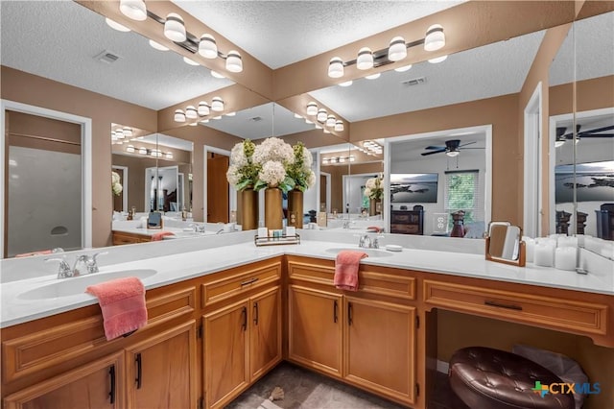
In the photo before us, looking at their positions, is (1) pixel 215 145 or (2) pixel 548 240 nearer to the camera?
(2) pixel 548 240

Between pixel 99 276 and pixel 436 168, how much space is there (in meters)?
2.31

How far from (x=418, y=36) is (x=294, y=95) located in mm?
1160

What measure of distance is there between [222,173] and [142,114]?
2.61 ft

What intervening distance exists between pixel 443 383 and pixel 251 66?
3.04m

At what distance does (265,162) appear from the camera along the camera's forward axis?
250cm

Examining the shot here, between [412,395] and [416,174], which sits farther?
[416,174]

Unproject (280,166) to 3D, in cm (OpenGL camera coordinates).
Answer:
(-25, 35, -247)

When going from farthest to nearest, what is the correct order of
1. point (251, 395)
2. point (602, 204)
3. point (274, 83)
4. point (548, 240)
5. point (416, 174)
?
point (274, 83), point (416, 174), point (251, 395), point (548, 240), point (602, 204)

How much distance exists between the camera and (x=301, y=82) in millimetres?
2561

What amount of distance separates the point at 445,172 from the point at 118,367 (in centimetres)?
228

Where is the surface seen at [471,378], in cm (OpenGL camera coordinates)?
(76, -81, -122)

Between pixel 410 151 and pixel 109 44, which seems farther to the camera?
pixel 410 151

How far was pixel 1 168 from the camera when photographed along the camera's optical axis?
119cm

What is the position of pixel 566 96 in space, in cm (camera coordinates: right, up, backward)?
(144, 60, -147)

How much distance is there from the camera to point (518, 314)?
1280 millimetres

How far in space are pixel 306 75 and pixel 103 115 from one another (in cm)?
170

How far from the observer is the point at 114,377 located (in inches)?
43.1

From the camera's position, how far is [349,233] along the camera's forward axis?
243 centimetres

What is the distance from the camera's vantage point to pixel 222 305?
5.09 ft

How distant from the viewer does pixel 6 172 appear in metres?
1.20

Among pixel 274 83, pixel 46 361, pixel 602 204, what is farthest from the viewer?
pixel 274 83

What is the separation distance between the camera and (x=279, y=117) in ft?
8.75
